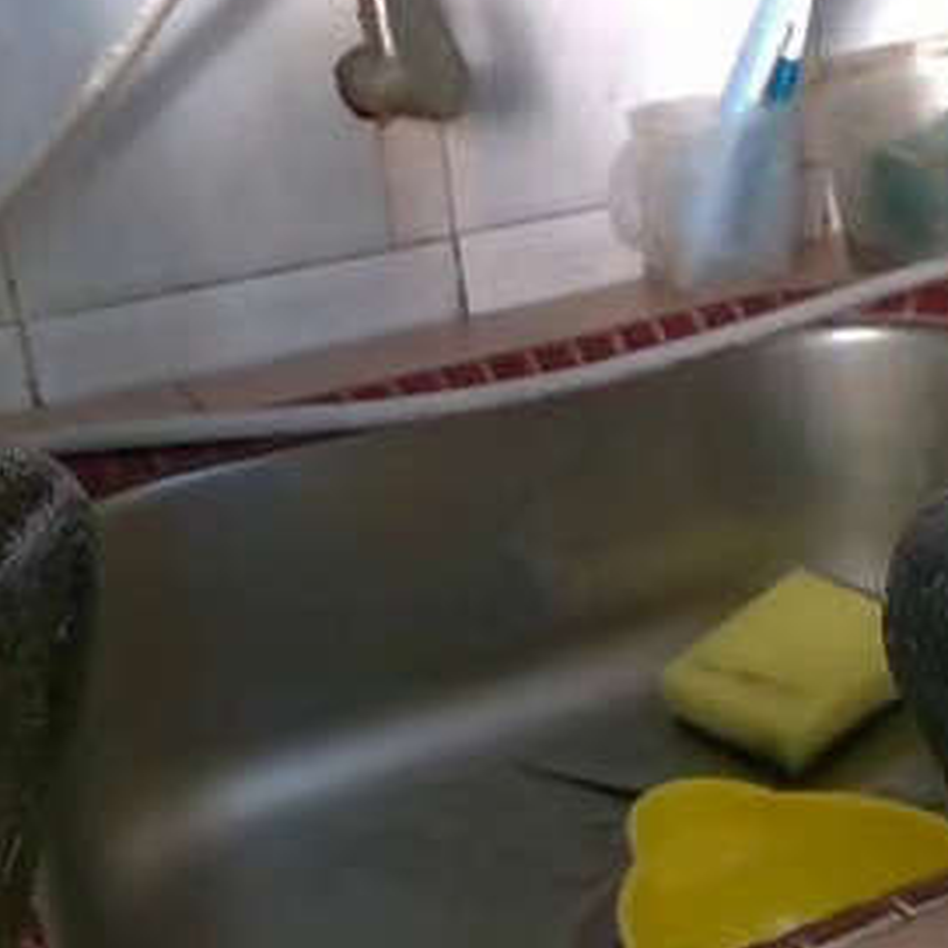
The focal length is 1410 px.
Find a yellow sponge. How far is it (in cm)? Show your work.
Pixel: (792, 673)
Edges: (740, 613), (839, 740)
Apparent size = sqrt((839 - 740)**2 + (740 - 613)**2) = 161 px
Real size ~ 6.7 cm
Distance = focal length * real size / apparent size = 1410 * 6.7 / 161 = 58.7 cm
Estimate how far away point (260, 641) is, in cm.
52.5
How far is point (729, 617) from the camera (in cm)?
59.3
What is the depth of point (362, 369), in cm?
56.5
